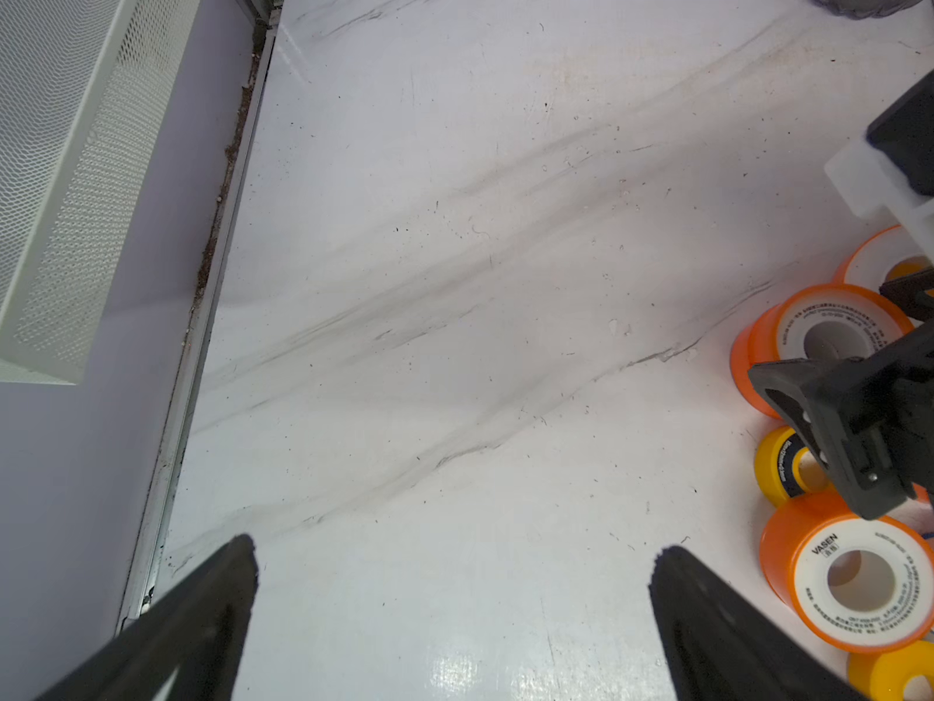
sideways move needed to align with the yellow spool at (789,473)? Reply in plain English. 19.4 cm to the right, more or less.
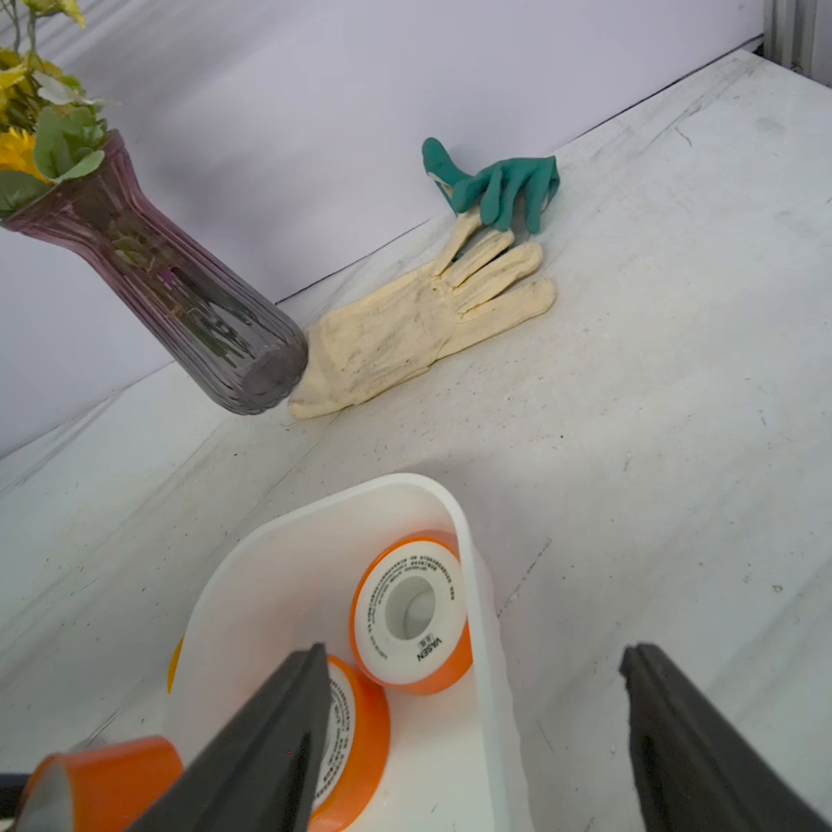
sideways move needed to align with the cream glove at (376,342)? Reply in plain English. 8.8 cm to the left, more or less.
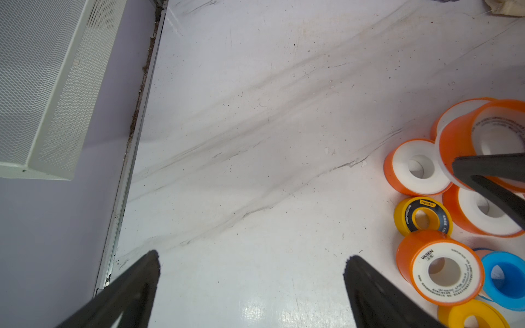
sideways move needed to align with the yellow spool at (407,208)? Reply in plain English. 19.3 cm to the right, more or less.
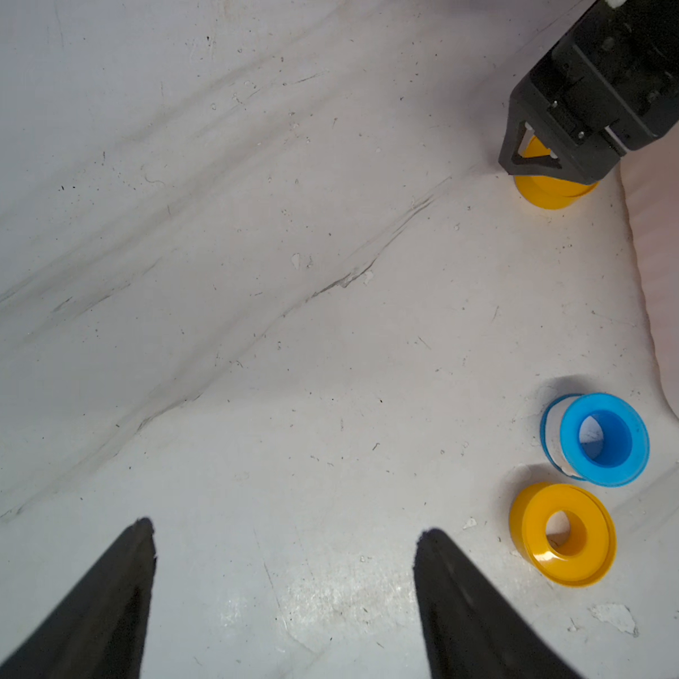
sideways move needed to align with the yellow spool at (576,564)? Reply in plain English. 17.0 cm to the right, more or less.
